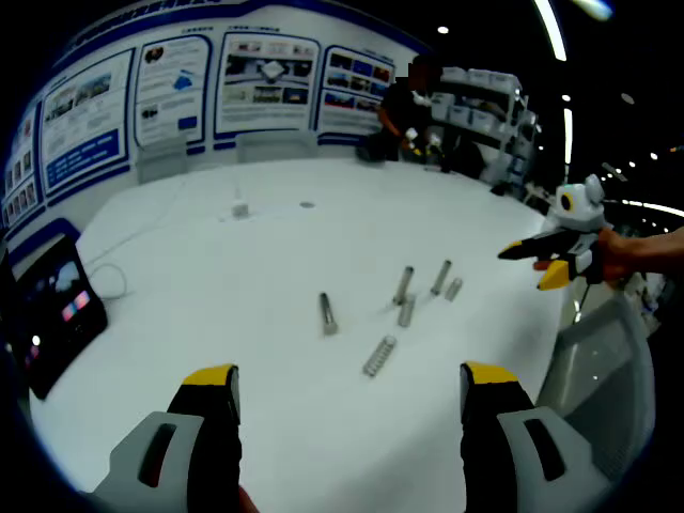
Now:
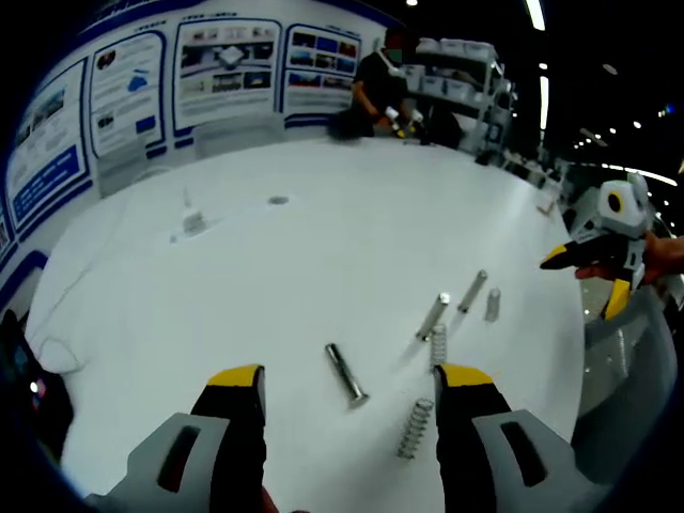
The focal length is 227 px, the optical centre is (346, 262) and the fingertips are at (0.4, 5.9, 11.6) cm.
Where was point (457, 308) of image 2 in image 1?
[430, 290]
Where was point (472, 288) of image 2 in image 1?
[441, 274]
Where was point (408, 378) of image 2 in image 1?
[380, 325]
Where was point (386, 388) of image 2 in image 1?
[360, 327]
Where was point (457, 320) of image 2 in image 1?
[429, 298]
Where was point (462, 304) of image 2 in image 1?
[434, 287]
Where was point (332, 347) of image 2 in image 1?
[323, 295]
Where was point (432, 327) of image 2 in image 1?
[403, 294]
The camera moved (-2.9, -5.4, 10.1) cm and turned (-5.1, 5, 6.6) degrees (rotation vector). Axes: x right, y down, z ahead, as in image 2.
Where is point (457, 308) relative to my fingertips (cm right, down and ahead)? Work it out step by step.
In image 1: (430, 290)
Lens distortion: too large to triangulate
Estimated depth ≈ 24.3 cm
Right of the camera ≈ 13.3 cm
Down from the camera ≈ 5.5 cm
From the fingertips = (right, down, depth) - fingertips = (13.3, 5.5, 24.3) - (0.4, 5.9, 11.6) = (12.9, -0.4, 12.7) cm
If I closed now, would that point be between the fingertips? no
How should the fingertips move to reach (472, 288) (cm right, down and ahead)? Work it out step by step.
In image 1: (441, 274)
Lens distortion: too large to triangulate
Estimated depth ≈ 21.8 cm
Right of the camera ≈ 13.7 cm
Down from the camera ≈ 2.8 cm
From the fingertips = (right, down, depth) - fingertips = (13.7, 2.8, 21.8) - (0.4, 5.9, 11.6) = (13.3, -3.1, 10.2) cm
If I closed now, would that point be between the fingertips? no
